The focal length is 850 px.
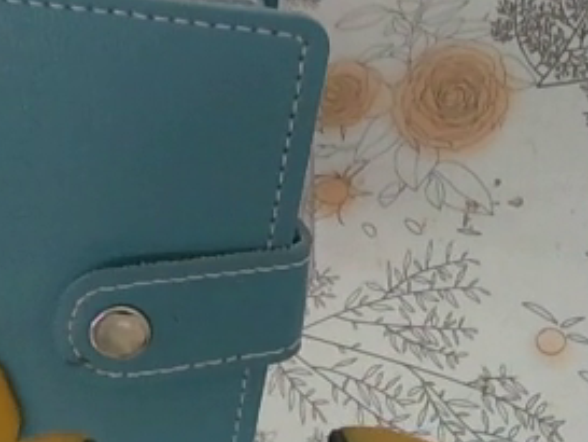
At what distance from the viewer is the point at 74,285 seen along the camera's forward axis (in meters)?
0.132

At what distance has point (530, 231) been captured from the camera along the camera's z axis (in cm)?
28.0

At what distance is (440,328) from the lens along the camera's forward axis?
0.935ft

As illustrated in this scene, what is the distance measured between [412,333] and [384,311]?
12 mm

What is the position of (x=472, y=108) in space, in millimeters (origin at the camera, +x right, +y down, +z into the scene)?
(61, -39, 297)

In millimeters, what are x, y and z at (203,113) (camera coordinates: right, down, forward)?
(-14, -16, 127)

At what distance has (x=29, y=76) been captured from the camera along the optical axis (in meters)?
0.119

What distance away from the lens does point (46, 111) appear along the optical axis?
0.400 feet

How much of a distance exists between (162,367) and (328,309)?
167 mm

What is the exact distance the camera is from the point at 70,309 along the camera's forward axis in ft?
0.436

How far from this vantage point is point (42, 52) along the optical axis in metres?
0.118

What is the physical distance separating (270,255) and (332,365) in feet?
0.543

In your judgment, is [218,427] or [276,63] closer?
[276,63]

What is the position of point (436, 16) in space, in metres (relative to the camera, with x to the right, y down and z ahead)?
(0.051, -0.075, 0.311)

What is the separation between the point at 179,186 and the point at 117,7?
29 mm

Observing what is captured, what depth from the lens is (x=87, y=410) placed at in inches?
5.68

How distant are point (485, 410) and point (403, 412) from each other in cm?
2.6

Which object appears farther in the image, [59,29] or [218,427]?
[218,427]

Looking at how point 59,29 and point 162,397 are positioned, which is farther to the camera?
point 162,397

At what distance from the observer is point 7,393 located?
0.459 feet

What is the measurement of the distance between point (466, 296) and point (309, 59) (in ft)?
0.563
